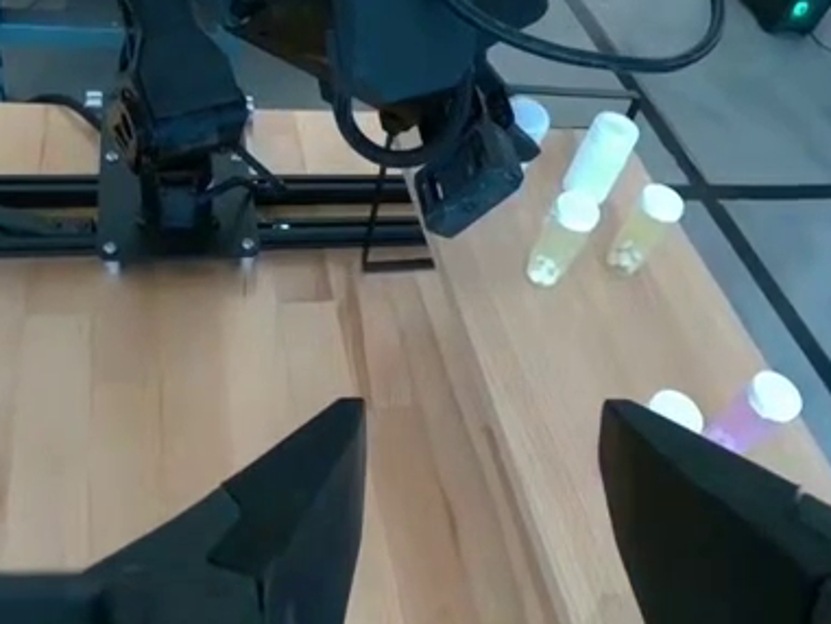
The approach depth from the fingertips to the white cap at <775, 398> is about 22.6 centimeters.
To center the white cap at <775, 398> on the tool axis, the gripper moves 17.4 centimeters right and 11.0 centimeters down.
